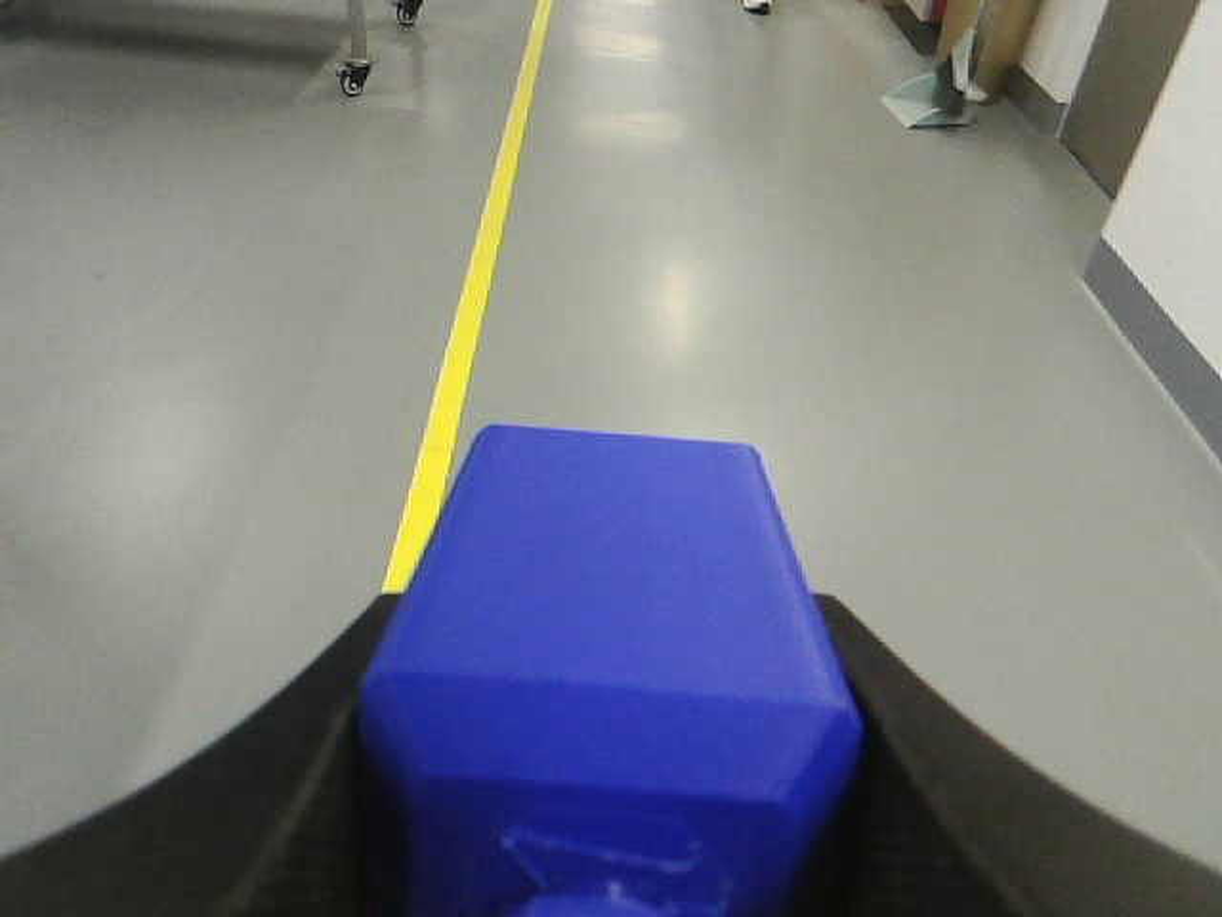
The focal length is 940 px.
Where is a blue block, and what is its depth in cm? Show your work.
Location: (613, 725)
Opposite edges: (369, 671), (841, 671)
Apparent size = 841 − 369 = 472 px
Physical size ≈ 4.6 cm
Depth = focal length × physical size ÷ apparent size = 940 × 4.6 ÷ 472 = 9.2 cm
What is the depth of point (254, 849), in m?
0.068
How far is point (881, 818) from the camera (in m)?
0.084
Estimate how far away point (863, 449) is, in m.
1.764
